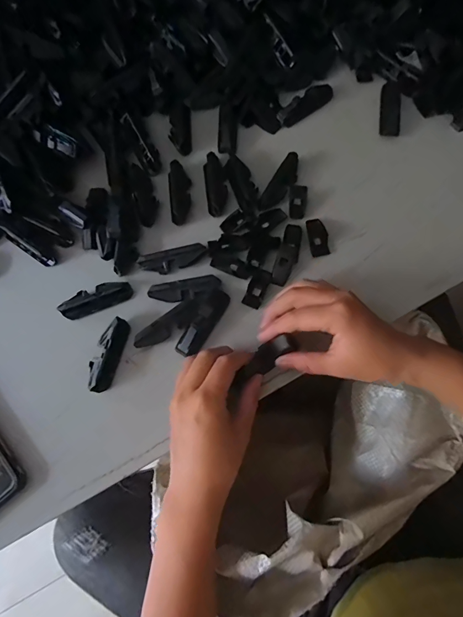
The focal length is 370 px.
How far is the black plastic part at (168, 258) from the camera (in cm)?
38.2
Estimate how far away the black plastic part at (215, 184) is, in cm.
40.5
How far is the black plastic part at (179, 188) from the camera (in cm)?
40.5
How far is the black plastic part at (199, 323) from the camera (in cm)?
36.3
